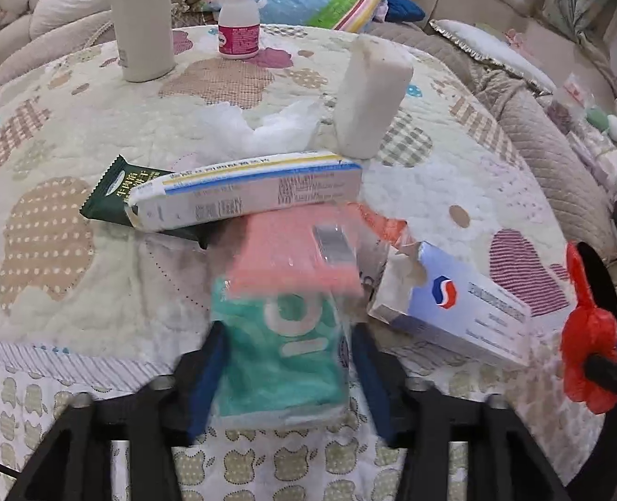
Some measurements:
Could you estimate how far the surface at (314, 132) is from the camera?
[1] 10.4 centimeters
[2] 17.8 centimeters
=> 2
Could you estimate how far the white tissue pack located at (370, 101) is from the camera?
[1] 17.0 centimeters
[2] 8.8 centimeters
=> 1
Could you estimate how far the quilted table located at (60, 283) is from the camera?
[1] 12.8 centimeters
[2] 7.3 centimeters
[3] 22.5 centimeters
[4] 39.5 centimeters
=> 1
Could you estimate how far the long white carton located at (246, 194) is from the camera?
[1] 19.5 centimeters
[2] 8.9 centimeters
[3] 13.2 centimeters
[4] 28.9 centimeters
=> 3
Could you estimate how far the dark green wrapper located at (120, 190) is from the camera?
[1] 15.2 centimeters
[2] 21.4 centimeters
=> 1
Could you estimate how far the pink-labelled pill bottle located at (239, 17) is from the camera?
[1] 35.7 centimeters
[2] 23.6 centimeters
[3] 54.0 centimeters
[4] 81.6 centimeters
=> 2
